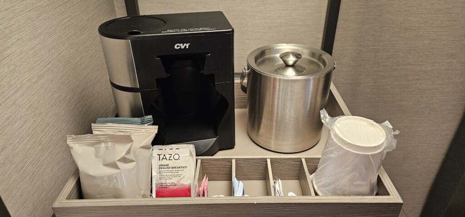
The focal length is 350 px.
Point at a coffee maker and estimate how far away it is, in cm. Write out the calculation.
Position in the image: (175, 76)
Opposite edges: (123, 17), (234, 145)
Size in pixels = sqrt((234 - 123)^2 + (145 - 17)^2) = 169 px
Actual size ≈ 31.0 cm
Depth = focal length * actual size / size in pixels = 350 * 31.0 / 169 = 64.2 cm
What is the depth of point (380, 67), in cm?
94.1
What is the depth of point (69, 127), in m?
0.660
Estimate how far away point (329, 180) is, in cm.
59.3
